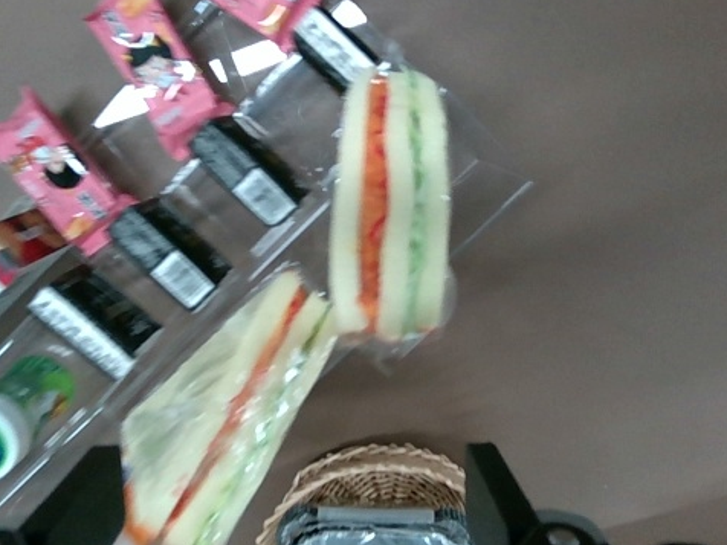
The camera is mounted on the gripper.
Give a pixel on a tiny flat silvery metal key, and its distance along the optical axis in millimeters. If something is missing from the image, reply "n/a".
n/a
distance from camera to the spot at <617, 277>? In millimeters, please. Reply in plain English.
Looks like 503 mm.
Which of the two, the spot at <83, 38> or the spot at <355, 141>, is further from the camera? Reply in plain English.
The spot at <83, 38> is further.
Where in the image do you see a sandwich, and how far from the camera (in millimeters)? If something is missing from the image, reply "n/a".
<388, 209>, 268 mm
